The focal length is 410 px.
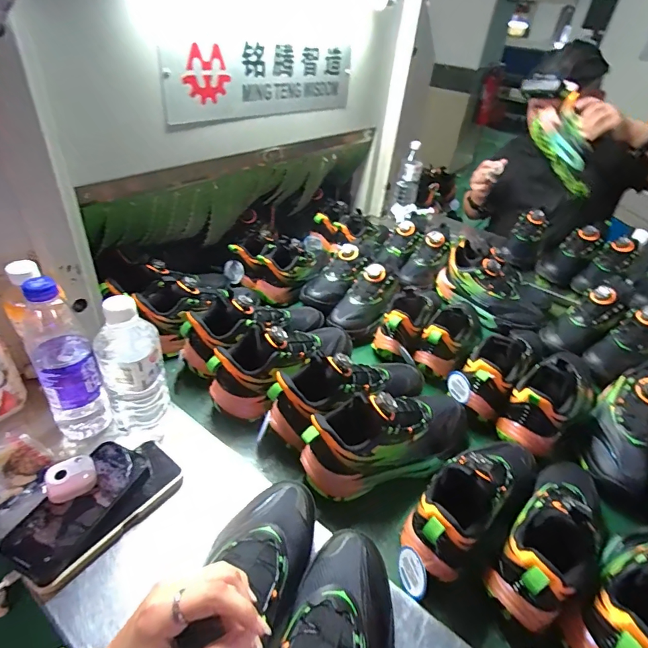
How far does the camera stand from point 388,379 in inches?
25.37

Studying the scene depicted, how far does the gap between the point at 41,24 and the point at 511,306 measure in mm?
881

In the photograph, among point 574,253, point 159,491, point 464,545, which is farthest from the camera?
point 574,253

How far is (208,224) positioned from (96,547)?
563mm

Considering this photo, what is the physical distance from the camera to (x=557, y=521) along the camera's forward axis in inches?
17.06

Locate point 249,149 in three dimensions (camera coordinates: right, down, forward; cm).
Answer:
(-14.1, -33.2, 77.2)

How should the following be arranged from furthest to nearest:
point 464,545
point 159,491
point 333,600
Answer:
point 159,491 → point 464,545 → point 333,600

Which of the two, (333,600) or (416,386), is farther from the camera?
(416,386)

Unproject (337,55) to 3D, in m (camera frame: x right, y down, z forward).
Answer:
(0.028, -0.560, 0.835)

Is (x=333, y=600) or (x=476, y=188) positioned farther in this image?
(x=476, y=188)

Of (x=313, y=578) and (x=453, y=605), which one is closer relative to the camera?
(x=313, y=578)

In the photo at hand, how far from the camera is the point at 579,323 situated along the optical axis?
31.85 inches

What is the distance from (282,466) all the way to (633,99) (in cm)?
169.2

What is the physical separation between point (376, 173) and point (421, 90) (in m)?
0.235

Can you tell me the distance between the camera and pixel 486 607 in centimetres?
46.0

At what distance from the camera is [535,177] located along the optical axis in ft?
4.168

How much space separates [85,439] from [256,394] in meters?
0.226

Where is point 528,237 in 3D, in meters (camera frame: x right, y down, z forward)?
(0.532, -0.227, 1.048)

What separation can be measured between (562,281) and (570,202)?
32.9 centimetres

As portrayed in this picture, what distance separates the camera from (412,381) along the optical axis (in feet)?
2.177

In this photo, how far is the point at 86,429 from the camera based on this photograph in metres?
0.556

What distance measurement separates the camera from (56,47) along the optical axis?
0.530 metres

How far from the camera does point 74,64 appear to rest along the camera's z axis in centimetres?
57.4
